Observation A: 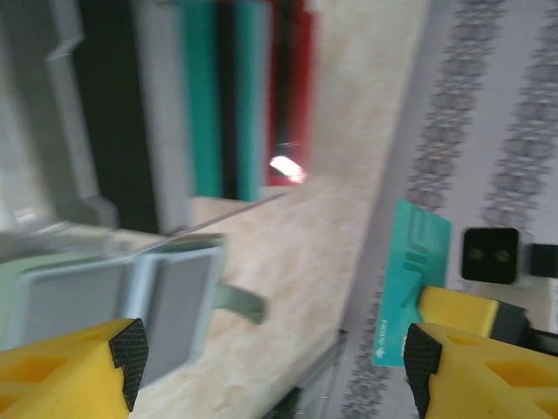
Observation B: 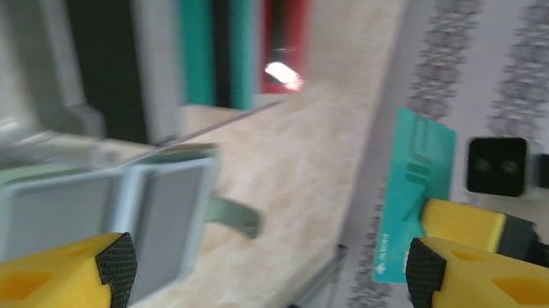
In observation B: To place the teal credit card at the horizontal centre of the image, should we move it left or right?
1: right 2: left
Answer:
2
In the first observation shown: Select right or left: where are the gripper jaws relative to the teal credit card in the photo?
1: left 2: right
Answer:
1
